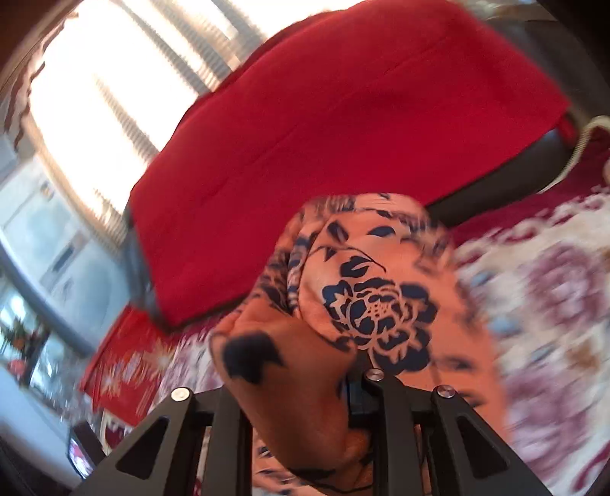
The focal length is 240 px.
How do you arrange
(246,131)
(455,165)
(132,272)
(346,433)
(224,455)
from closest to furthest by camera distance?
1. (224,455)
2. (346,433)
3. (455,165)
4. (246,131)
5. (132,272)

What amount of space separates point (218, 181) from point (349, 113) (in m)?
0.33

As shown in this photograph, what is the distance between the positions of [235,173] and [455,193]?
440 mm

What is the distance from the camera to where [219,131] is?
46.5cm

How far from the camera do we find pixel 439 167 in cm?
31.4

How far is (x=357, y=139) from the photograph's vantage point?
363mm

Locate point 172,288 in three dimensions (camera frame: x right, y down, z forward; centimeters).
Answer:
(-41.1, 6.2, 61.3)

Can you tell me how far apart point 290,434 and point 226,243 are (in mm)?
504

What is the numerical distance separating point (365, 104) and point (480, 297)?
0.37m

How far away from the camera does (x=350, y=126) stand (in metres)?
0.36

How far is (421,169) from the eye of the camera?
12.90 inches

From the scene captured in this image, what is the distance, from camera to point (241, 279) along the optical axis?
0.51 metres

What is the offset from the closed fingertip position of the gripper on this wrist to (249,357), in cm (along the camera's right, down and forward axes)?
(-1.6, -1.5, -7.6)

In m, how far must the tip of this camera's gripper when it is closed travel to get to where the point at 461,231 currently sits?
0.31

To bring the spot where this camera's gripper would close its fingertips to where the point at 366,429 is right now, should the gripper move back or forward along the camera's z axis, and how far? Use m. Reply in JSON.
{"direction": "back", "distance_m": 0.062}

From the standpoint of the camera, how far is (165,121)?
24.75 inches

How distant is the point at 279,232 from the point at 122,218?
1.02 meters

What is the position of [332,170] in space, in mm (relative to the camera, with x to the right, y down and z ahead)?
(42, -175, 393)

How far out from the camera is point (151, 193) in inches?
23.61

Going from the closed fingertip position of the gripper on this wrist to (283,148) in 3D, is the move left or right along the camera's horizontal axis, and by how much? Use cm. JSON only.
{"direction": "left", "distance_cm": 5.3}

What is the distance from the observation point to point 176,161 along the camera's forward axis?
21.03 inches

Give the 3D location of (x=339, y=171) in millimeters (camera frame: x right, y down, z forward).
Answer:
(54, -171, 388)

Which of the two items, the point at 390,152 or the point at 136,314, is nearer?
the point at 390,152

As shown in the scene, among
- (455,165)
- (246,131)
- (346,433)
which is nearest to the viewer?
(346,433)

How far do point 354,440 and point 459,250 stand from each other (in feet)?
1.01

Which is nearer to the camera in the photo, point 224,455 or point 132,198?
point 224,455

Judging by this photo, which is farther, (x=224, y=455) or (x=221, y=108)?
(x=221, y=108)
